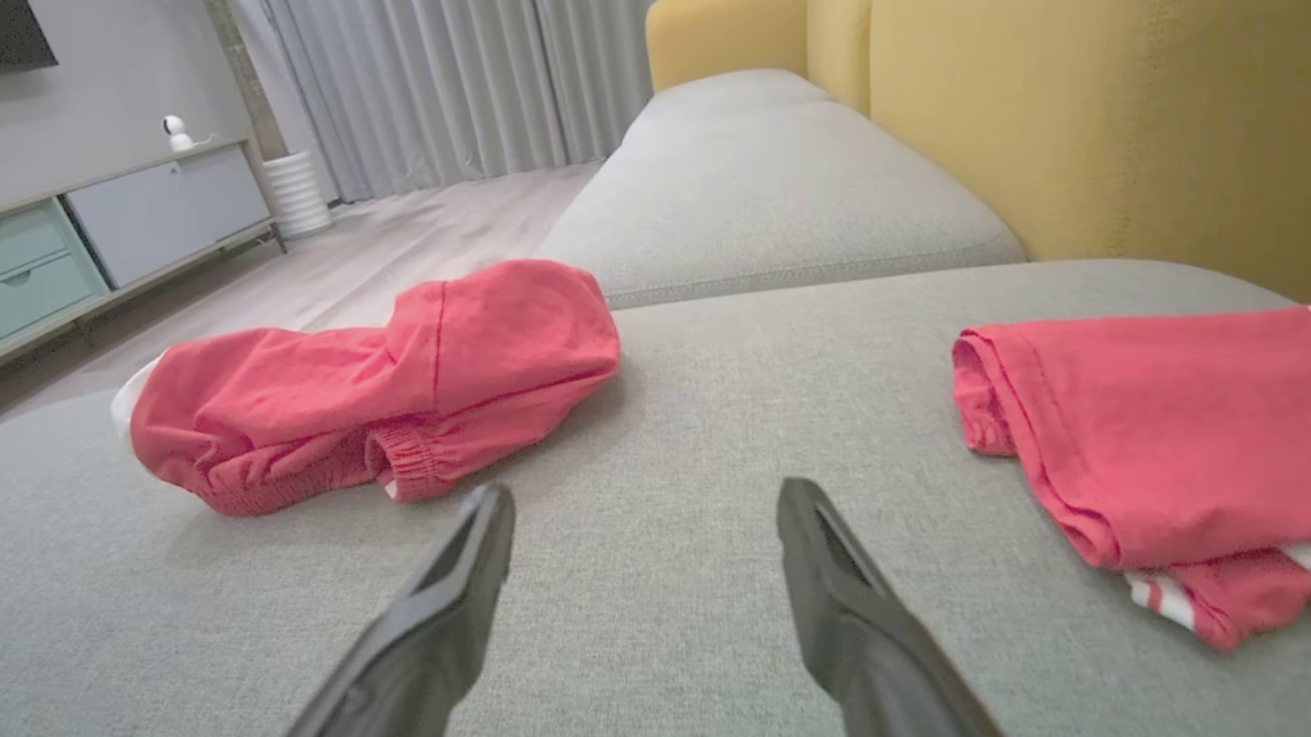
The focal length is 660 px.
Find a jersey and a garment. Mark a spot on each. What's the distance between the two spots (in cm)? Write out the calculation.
Jersey: pixel (1235, 437), depth ≈ 23.4 cm
Garment: pixel (369, 385), depth ≈ 29.0 cm
Offset across the image ≈ 34.0 cm
Depth offset = 29.0 - 23.4 = 5.6 cm
Total distance = √(offset across the image² + depth offset²) = √(34.0² + 5.6²) = 34.5 cm
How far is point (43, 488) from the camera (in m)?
0.407
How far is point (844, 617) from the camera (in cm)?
8.1
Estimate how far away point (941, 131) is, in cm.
92.5
